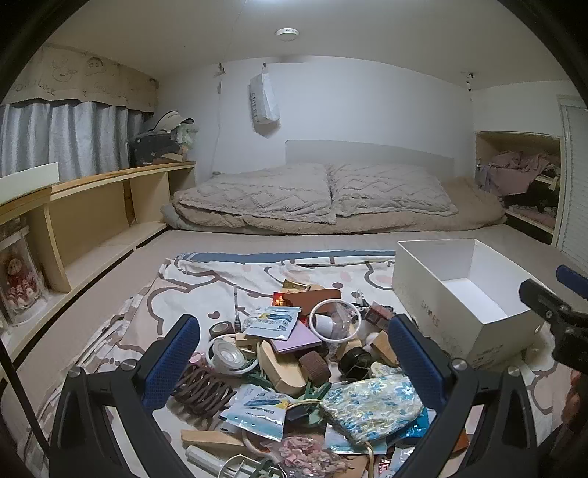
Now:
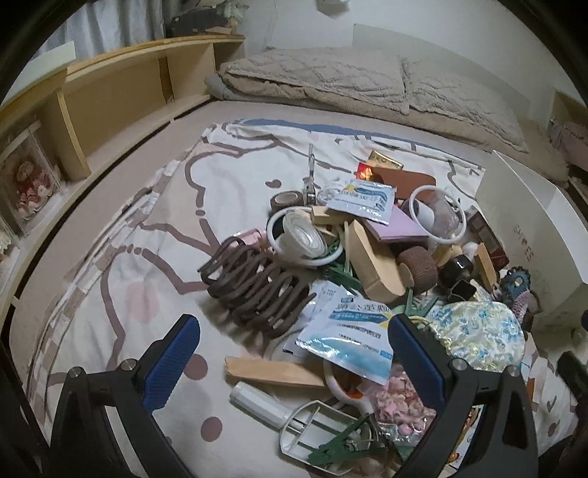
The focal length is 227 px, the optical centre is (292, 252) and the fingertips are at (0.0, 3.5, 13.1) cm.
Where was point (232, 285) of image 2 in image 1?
[182, 387]
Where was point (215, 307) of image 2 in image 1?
[175, 403]
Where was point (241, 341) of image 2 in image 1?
[193, 423]
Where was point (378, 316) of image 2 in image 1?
[276, 401]
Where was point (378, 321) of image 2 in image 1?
[274, 404]
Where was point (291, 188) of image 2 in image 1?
[225, 318]
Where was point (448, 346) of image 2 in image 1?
[335, 414]
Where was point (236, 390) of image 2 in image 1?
[188, 449]
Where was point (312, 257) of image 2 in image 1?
[236, 369]
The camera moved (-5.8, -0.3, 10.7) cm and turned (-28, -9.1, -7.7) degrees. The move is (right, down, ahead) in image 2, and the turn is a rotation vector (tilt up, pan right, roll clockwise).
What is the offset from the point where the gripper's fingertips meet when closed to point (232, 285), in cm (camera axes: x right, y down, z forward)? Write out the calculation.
Match in image 1: (182, 387)
Lens distortion: too large to triangulate
Depth ≈ 17.4 cm
Right of the camera = (x − centre x) × depth ÷ focal length = (232 − 292) × 17.4 ÷ 227 = -4.6 cm
Down from the camera = (y − centre y) × depth ÷ focal length = (285 − 252) × 17.4 ÷ 227 = 2.5 cm
From the fingertips = (right, down, depth) − fingertips = (-4.6, 2.5, 17.4) − (0.0, 3.5, 13.1) = (-4.6, -1.0, 4.3) cm
Between the fingers? no
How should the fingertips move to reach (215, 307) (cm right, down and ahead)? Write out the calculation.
Match in image 1: (175, 403)
Lens distortion: too large to triangulate
Depth ≈ 20.0 cm
Right of the camera ≈ -7.2 cm
Down from the camera ≈ 5.2 cm
From the fingertips = (right, down, depth) − fingertips = (-7.2, 5.2, 20.0) − (0.0, 3.5, 13.1) = (-7.2, 1.7, 6.9) cm
Between the fingers? no
